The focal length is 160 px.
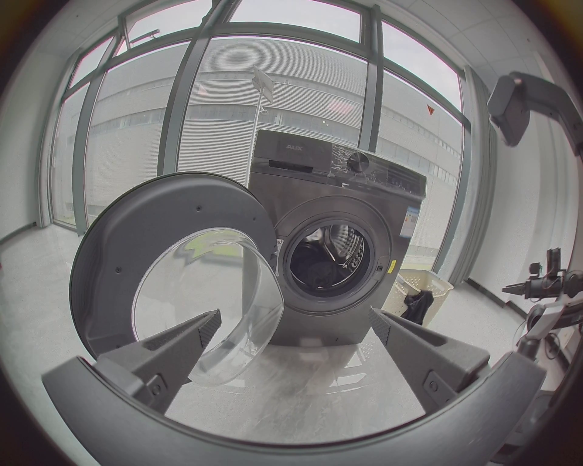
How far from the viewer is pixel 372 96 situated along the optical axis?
2.868 ft

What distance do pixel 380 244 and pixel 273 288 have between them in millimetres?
395

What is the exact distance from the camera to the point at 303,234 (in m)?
0.468

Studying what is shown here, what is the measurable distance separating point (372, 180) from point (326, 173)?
142 mm

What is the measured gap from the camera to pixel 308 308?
560mm

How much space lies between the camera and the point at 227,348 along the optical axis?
29.8 centimetres

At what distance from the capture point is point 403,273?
32.96 inches

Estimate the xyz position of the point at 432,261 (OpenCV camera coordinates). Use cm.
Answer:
(177.3, 35.8, 155.3)

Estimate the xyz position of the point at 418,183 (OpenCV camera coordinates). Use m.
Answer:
(0.431, -0.166, 0.430)

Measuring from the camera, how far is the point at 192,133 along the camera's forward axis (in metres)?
0.964

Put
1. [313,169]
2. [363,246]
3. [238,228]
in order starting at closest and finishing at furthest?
[238,228], [313,169], [363,246]

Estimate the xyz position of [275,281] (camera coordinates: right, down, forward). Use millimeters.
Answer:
(-33, 106, 328)

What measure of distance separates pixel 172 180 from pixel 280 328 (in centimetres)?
62.9

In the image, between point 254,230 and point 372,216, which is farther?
point 372,216

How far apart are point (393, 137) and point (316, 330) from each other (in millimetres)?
1498

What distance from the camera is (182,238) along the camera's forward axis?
18.4 centimetres

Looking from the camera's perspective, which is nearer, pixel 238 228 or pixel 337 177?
pixel 238 228

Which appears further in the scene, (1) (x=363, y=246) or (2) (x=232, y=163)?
(2) (x=232, y=163)

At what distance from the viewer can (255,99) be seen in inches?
36.76

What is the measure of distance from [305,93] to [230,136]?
63.8 cm

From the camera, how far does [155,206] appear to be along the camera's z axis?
5.55 inches

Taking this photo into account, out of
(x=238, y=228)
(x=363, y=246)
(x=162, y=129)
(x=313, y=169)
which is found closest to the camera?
(x=238, y=228)

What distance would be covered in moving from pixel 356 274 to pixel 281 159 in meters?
0.491
